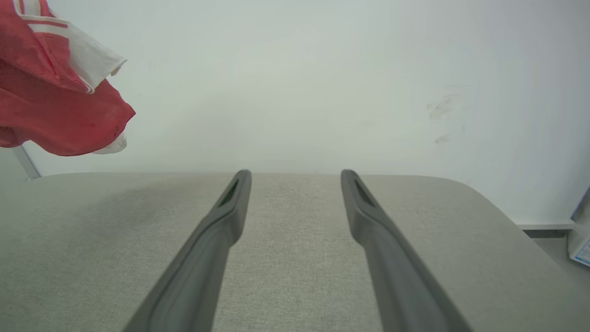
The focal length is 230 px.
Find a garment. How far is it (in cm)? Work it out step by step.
Position in the image: (56, 102)
Edges: (67, 20), (67, 156)
Apparent size = 156 - 20 = 136 px
Real size ≈ 15.1 cm
Depth = focal length × real size / apparent size = 230 × 15.1 / 136 = 25.5 cm
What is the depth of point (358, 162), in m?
0.674
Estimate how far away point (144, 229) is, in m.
0.344
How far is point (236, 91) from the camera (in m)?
0.612
